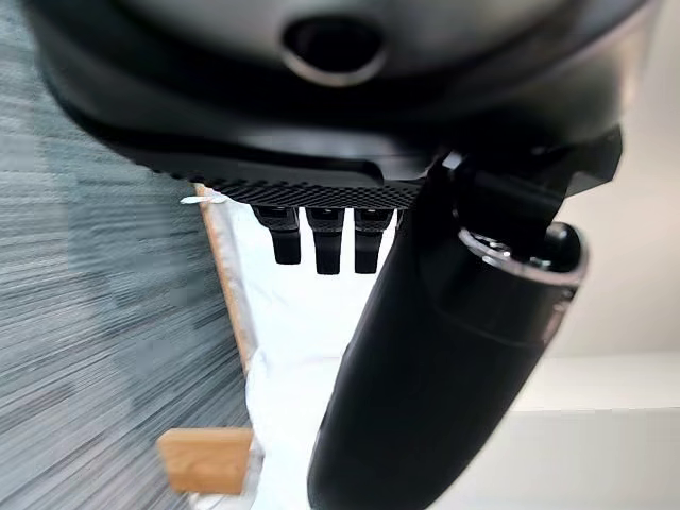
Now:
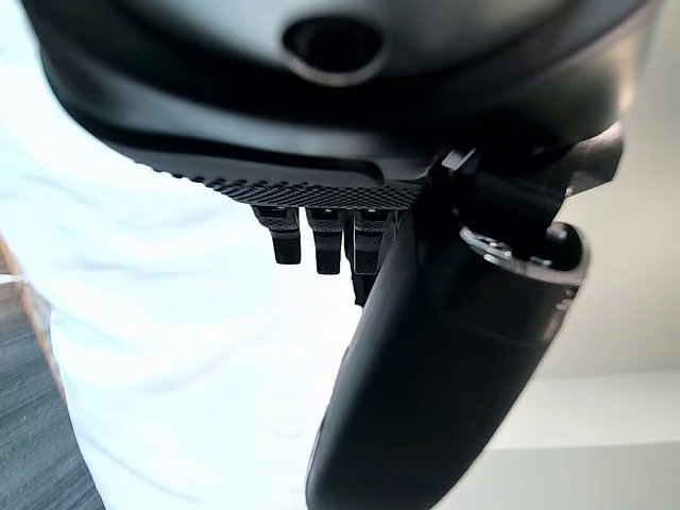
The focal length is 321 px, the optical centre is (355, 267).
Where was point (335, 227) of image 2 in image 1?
on the gripper
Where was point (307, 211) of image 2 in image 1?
on the gripper
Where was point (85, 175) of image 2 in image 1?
hidden
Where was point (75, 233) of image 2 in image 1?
hidden
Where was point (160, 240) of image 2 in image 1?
hidden
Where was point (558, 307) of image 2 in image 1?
on the gripper
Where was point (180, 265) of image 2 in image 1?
hidden
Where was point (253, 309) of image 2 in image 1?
hidden
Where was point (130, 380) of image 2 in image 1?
hidden
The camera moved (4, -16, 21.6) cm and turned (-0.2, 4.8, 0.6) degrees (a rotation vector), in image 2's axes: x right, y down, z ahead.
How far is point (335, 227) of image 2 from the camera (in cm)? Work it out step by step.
In image 1: it moves with the camera, so can't triangulate
Depth by eye ≈ 15.3 cm
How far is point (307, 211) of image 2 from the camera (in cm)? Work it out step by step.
In image 1: it moves with the camera, so can't triangulate
Depth by eye ≈ 13.3 cm
